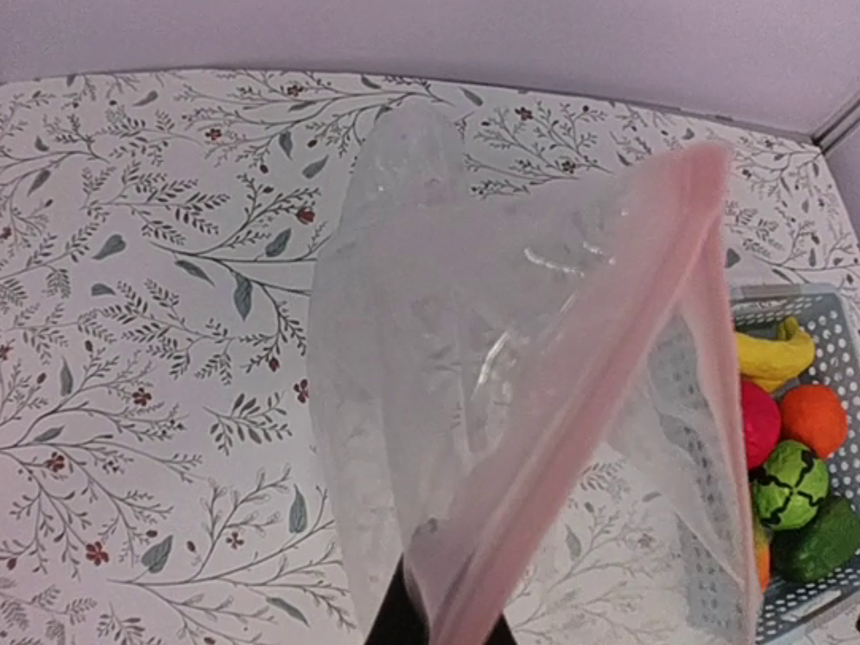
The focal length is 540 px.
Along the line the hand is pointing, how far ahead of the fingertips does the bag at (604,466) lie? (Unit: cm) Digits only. 23.4
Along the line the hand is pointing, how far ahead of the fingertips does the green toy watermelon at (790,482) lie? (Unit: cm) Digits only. 18.3
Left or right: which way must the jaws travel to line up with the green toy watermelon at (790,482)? right
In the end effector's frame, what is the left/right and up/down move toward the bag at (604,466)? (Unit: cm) 13.2 to the right, 22.5 down
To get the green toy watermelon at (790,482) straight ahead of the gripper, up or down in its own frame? down
